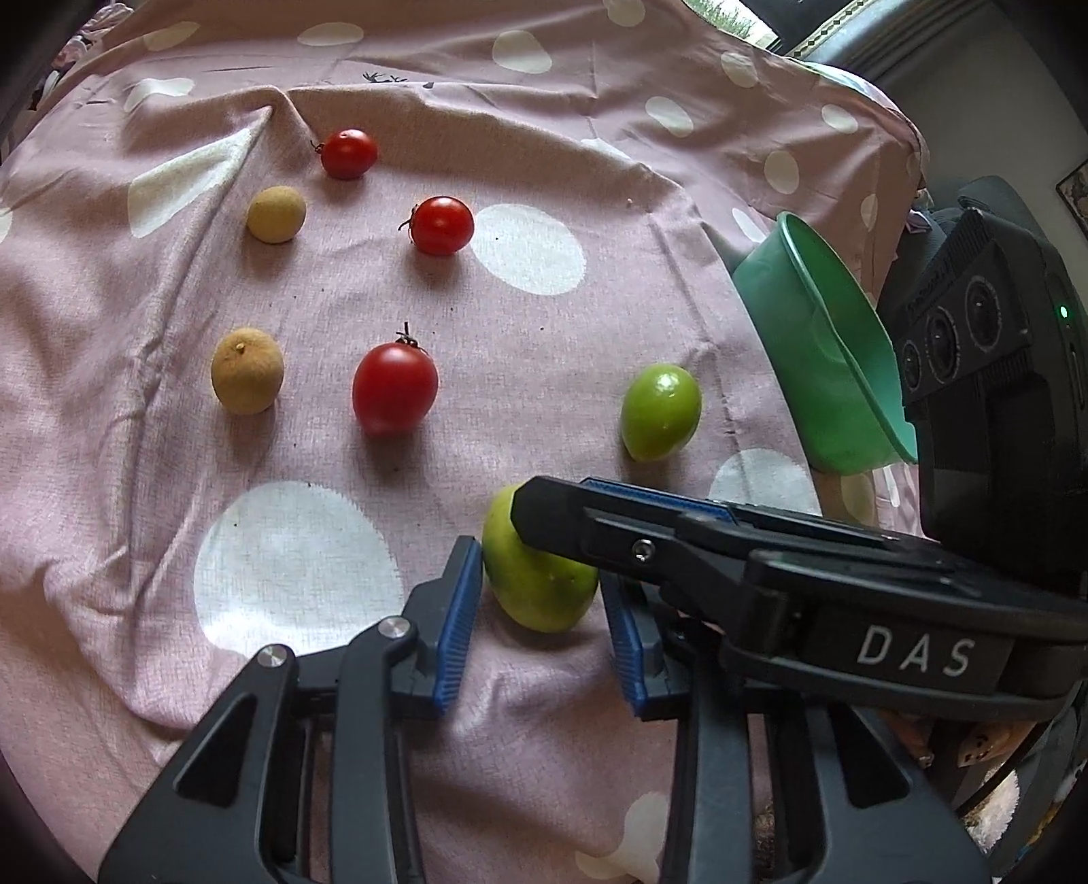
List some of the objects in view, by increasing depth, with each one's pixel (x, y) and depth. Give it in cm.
1. red tomato: [395, 385], 11.9 cm
2. red tomato: [347, 154], 15.1 cm
3. red tomato: [442, 226], 16.0 cm
4. green plastic bucket: [834, 361], 17.9 cm

